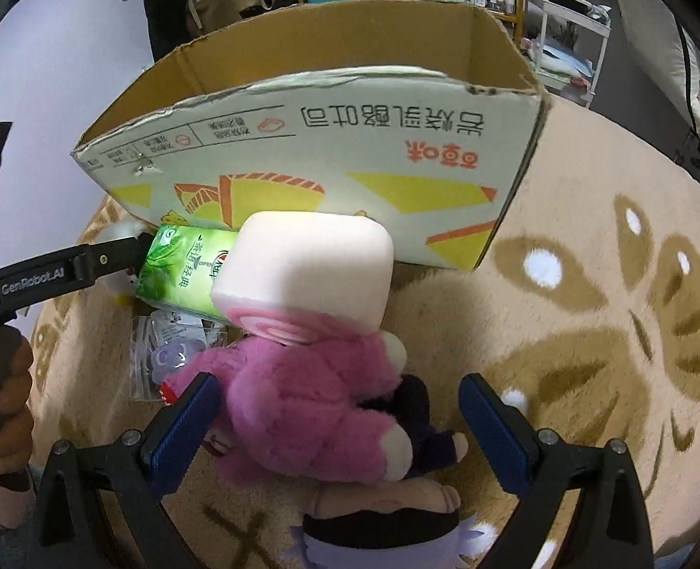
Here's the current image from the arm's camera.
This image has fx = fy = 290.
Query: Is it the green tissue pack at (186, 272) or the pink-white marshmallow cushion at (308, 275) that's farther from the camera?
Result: The green tissue pack.
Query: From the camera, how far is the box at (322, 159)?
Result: 10.0 cm.
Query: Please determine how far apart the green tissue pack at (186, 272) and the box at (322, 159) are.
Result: 10.5 cm.
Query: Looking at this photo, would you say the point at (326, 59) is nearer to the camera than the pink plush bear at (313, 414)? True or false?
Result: False.
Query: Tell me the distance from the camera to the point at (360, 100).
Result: 7.3 cm.
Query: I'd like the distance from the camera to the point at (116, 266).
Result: 13.3 cm.
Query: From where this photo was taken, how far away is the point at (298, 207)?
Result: 13.3 cm.
